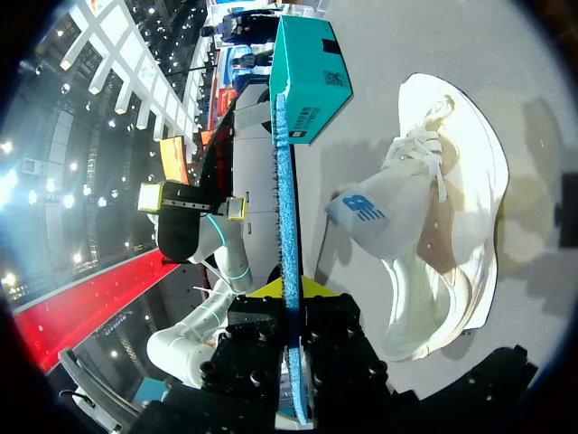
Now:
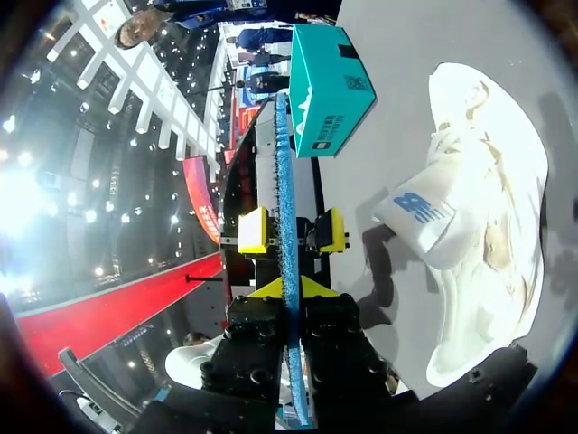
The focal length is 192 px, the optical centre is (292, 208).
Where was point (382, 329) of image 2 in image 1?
hidden
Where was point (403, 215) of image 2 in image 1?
[348, 213]
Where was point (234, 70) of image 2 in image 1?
[217, 51]
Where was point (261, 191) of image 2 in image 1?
[237, 173]
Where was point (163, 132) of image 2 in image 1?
[142, 112]
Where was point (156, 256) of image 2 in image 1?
[132, 239]
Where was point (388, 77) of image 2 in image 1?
[366, 76]
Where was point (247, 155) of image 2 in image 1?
[224, 137]
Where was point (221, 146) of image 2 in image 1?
[199, 127]
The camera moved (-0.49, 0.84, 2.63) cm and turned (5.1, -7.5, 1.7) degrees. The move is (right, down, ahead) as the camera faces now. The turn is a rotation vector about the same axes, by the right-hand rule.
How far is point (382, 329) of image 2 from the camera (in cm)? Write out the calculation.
In image 1: hidden, so can't triangulate
Depth ≈ 36.7 cm
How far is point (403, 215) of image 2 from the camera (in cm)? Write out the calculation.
In image 1: (348, 213)
Lens distortion: too large to triangulate
Depth ≈ 8.2 cm
